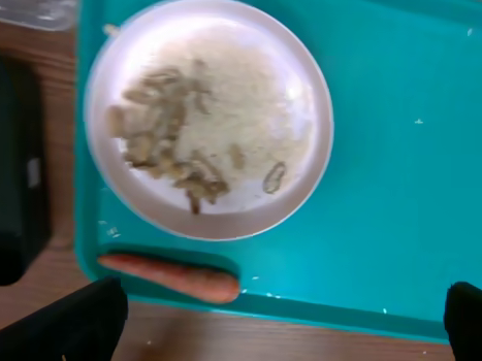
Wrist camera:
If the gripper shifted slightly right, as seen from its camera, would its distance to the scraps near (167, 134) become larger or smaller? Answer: larger
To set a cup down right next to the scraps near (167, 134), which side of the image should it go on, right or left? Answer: left
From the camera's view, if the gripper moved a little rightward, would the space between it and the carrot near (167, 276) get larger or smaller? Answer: larger
